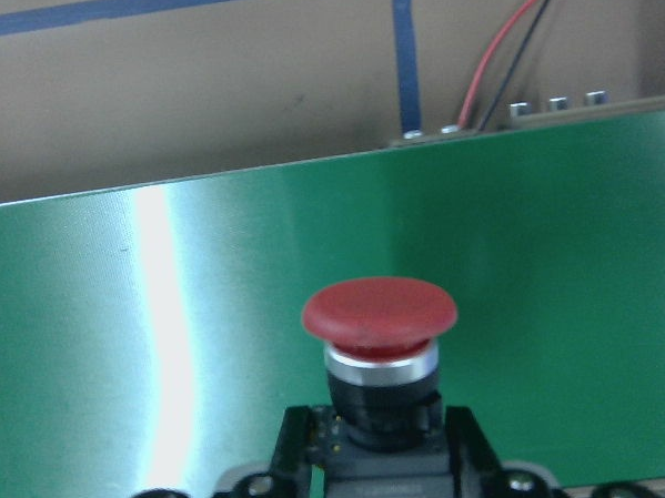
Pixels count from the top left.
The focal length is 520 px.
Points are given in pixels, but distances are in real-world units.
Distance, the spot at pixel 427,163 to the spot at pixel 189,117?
0.181 m
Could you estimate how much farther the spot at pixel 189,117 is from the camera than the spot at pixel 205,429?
0.102 m
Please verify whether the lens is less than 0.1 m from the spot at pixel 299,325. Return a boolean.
False
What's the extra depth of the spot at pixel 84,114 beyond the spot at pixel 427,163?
0.130 m
